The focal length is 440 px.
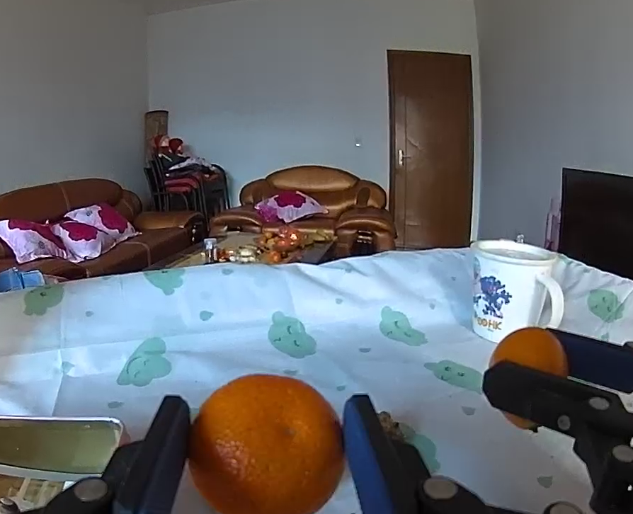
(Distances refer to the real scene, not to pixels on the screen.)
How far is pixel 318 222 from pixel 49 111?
239.2cm

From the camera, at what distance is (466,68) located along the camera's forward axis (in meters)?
4.04

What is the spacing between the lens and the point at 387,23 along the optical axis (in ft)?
13.18

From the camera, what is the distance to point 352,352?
41.2 centimetres

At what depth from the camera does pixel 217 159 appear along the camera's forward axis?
14.612 feet

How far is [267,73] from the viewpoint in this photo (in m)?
4.24

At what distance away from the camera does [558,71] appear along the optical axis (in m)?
2.35

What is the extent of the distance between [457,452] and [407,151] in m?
4.28

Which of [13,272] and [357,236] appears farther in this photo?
[357,236]

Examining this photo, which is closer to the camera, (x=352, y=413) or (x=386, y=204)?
(x=352, y=413)

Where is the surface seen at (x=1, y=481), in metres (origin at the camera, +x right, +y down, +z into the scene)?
(-0.193, 0.137, 0.189)

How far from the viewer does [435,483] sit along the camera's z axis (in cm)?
7.7

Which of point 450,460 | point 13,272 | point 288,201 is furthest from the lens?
point 288,201

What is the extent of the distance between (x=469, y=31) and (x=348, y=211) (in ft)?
7.97

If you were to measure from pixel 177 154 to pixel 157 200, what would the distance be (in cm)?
54.0

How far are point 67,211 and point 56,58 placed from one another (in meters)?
1.41

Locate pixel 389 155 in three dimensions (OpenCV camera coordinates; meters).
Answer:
(0.747, -1.035, 4.295)

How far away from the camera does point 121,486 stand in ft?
0.23

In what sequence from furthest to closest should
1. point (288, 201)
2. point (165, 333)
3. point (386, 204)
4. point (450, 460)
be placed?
point (386, 204), point (288, 201), point (165, 333), point (450, 460)

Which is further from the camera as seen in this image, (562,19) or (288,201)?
(288,201)

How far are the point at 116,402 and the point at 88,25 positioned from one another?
4.17 meters

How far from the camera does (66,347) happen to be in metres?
0.35

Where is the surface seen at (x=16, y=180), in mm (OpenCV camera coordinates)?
(-2142, -615, 2565)
